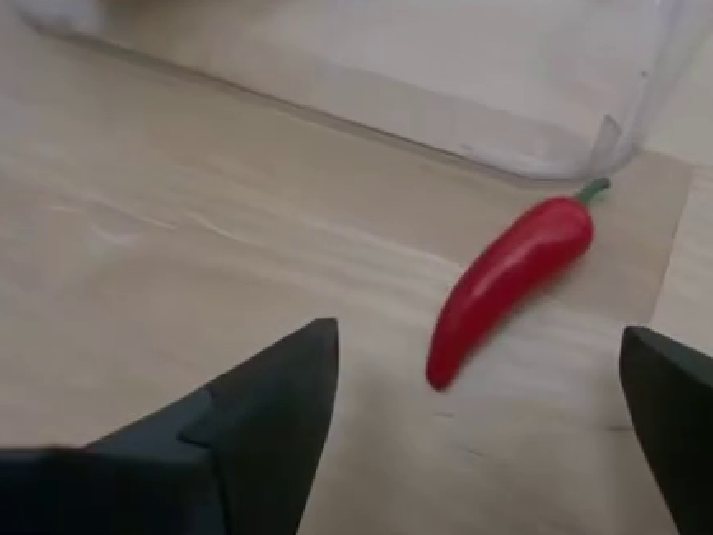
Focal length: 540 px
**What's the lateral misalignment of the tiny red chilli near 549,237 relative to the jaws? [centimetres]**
1.6 centimeters to the right.

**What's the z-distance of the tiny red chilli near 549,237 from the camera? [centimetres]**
~12.5 centimeters.

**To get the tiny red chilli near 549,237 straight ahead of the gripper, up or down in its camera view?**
Up.

